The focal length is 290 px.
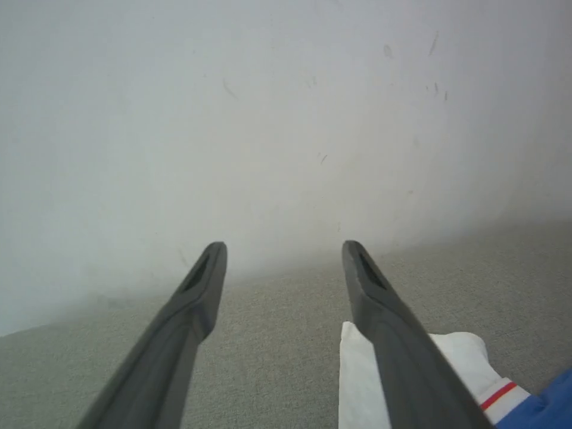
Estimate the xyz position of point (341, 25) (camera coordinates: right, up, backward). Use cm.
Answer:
(6.6, 22.4, -33.7)

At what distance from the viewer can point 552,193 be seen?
547mm

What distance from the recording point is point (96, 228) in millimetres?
434

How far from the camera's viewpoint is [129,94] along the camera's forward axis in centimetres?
34.0

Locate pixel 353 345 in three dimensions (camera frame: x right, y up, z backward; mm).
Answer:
(67, -130, -292)

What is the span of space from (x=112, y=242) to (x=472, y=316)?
49.0 centimetres

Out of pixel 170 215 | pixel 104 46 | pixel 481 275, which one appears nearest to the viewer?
pixel 104 46

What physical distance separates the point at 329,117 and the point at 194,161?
7.55 inches

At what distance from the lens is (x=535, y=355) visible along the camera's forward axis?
0.264 metres

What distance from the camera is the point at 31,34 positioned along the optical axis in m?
0.299

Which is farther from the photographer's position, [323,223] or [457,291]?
[323,223]

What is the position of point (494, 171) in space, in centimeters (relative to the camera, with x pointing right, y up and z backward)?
(36.3, 7.4, -49.3)

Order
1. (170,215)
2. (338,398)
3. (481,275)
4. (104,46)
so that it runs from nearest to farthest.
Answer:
1. (338,398)
2. (104,46)
3. (481,275)
4. (170,215)

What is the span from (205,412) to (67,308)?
0.402 metres

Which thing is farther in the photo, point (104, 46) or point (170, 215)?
point (170, 215)

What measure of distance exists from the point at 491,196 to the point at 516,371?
1.200 ft

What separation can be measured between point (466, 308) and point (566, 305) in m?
0.112

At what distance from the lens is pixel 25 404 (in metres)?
0.276

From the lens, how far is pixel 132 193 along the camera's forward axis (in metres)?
0.412

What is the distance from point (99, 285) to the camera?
49.5 centimetres

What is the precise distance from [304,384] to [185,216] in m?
0.287

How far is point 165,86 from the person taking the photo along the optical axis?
0.341 m

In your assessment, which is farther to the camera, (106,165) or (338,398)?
(106,165)
